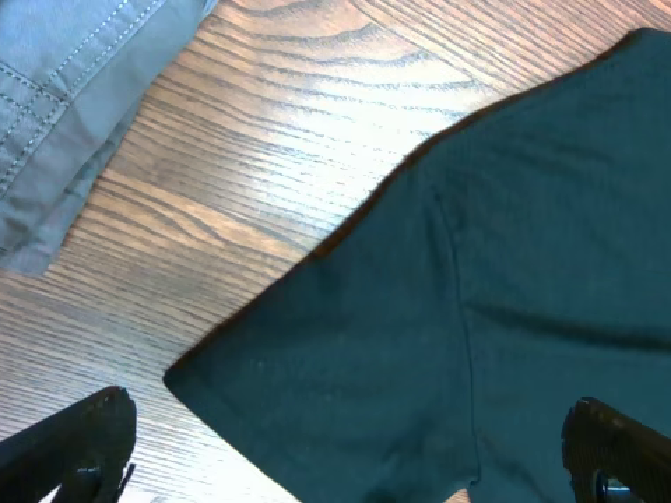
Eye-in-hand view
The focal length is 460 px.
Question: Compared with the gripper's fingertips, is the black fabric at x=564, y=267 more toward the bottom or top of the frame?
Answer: top

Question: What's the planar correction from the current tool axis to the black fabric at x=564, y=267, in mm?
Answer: 135 right / 63 down

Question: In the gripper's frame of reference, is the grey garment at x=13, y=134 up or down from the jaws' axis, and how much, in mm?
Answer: 40 up

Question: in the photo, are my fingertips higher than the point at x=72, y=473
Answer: yes

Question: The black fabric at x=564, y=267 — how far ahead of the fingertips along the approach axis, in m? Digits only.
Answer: 0.184

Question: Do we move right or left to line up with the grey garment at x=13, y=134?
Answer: left

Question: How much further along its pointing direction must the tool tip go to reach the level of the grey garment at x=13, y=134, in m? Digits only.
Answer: 0.089

